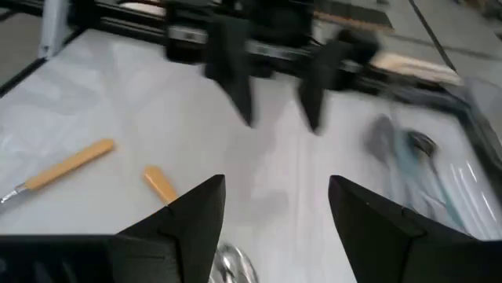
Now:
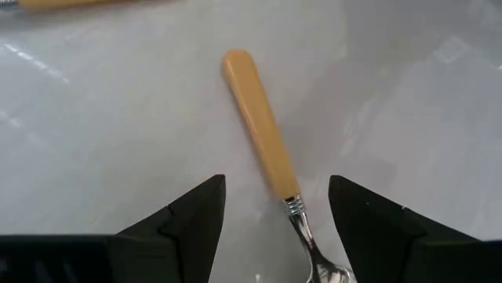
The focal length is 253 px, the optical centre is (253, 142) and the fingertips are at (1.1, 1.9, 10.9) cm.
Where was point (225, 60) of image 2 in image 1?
[144, 172]
